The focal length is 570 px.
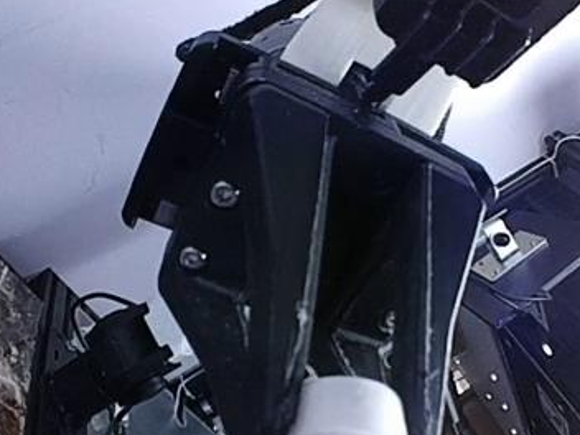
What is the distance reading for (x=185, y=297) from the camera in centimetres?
14.4

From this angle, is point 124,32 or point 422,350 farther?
point 124,32

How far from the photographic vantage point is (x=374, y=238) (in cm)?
15.7

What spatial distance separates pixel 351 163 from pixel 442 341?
0.055m

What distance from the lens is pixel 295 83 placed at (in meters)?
0.145

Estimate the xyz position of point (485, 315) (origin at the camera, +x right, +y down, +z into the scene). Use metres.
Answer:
(0.261, 0.129, 0.717)

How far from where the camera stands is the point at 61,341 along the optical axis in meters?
0.624

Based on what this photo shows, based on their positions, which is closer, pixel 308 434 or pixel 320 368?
pixel 308 434

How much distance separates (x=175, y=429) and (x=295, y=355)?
0.761 m

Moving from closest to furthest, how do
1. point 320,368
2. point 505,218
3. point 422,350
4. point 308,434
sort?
point 308,434 → point 422,350 → point 320,368 → point 505,218

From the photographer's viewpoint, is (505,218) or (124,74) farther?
(505,218)

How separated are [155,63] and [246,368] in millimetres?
596

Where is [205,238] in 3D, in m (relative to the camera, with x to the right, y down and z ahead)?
(-0.022, 0.005, 0.146)

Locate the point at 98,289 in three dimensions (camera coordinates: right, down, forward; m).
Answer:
(-0.270, 0.096, 0.758)

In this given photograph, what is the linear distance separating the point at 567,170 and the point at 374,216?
2.486 ft

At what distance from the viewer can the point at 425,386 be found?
107 mm

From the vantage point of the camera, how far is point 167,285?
0.488 feet

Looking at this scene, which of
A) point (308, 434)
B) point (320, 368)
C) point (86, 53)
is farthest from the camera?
point (86, 53)

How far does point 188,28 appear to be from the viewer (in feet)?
2.066

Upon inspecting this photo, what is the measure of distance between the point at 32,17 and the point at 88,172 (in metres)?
0.205

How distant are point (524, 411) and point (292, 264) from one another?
6610 mm

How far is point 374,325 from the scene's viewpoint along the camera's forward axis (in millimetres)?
158

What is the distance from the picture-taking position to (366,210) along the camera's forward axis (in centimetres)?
15.6
